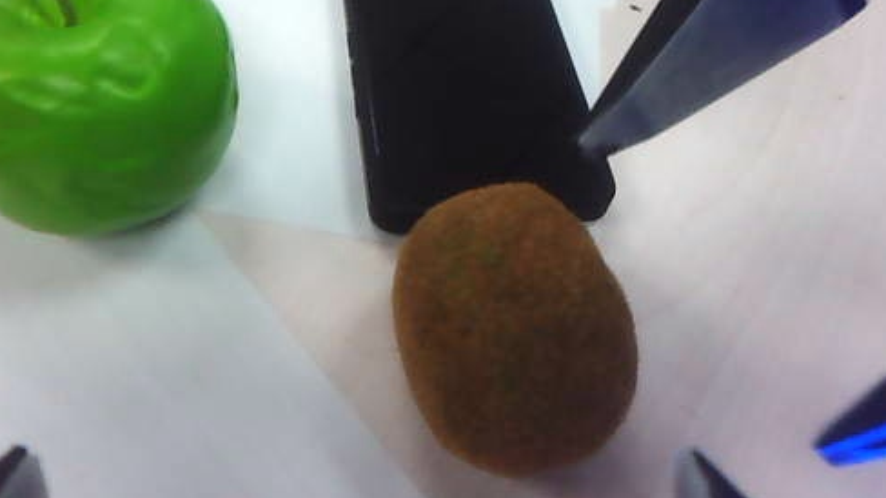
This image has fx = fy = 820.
On screen, is the brown fuzzy kiwi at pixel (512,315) positioned down or up compared with the black phone?
down

Say the gripper slides left. Does it end up farther from the black phone? True or false?
true

Thinking about the brown fuzzy kiwi, would the black phone need to go farther away from the camera or closer to the camera to end up in the same spot?
closer

